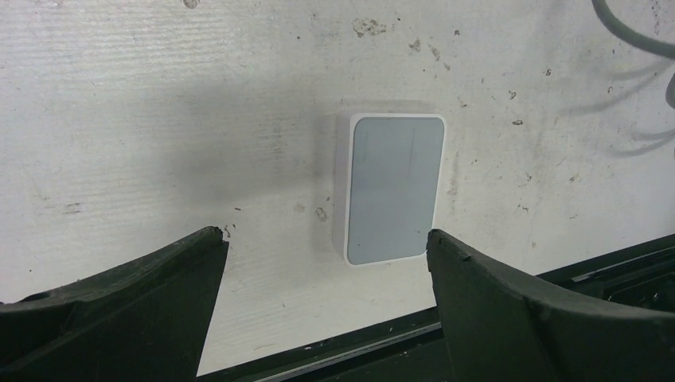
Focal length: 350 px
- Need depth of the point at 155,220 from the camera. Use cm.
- 20.2 cm.
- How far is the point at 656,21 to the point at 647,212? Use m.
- 0.199 m.
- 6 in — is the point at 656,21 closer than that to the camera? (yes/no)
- No.
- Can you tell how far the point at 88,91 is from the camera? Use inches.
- 6.8 in.
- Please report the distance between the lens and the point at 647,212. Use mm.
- 375 mm.
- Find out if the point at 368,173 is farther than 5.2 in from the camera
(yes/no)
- Yes.
